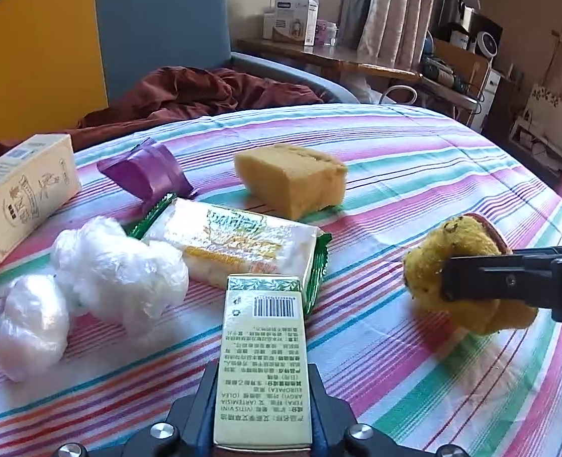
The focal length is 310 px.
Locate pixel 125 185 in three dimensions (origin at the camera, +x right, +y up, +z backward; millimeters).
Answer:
(-102, 32, -188)

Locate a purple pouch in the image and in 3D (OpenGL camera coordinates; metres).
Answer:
[147,170], at (-0.085, 0.040, -0.186)

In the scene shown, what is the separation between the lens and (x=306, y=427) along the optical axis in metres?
0.078

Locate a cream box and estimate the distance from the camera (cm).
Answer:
(16, 196), 15.3 cm

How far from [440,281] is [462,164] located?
0.323 m

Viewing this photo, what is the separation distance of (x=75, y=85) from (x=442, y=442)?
2.948 feet

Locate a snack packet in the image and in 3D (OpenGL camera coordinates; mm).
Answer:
(238, 246), at (-22, -9, -157)

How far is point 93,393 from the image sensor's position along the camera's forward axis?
0.328 feet

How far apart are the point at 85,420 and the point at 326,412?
0.321 feet

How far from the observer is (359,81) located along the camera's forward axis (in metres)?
0.970

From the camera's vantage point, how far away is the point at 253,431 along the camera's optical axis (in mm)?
75

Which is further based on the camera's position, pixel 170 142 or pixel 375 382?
pixel 170 142

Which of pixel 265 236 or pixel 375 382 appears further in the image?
pixel 265 236

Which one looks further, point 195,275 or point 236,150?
point 236,150

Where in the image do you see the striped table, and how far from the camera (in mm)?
[418,170], 319 mm

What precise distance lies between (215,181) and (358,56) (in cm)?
110.6

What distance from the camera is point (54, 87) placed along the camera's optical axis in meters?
0.561

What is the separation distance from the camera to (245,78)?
592 millimetres

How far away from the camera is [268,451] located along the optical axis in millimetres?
72

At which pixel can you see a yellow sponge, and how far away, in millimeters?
[293,180], 191 millimeters

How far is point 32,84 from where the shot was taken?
0.518m

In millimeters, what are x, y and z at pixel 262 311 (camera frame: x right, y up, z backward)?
(-7, -30, -111)
